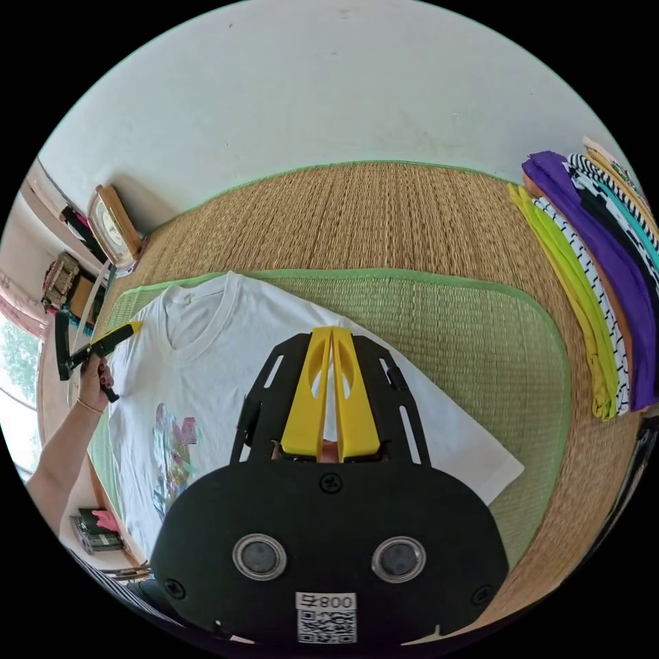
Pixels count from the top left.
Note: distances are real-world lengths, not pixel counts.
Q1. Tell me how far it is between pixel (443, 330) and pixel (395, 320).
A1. 4.7 cm

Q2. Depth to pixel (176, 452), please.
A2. 18.6 cm

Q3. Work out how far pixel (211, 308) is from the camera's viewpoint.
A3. 23.6 cm

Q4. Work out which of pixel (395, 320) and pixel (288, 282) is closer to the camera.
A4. pixel (395, 320)

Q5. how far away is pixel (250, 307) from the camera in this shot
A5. 22.1 cm

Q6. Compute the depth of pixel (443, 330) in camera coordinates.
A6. 16.2 cm

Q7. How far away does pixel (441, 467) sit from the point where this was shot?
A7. 12.4 cm

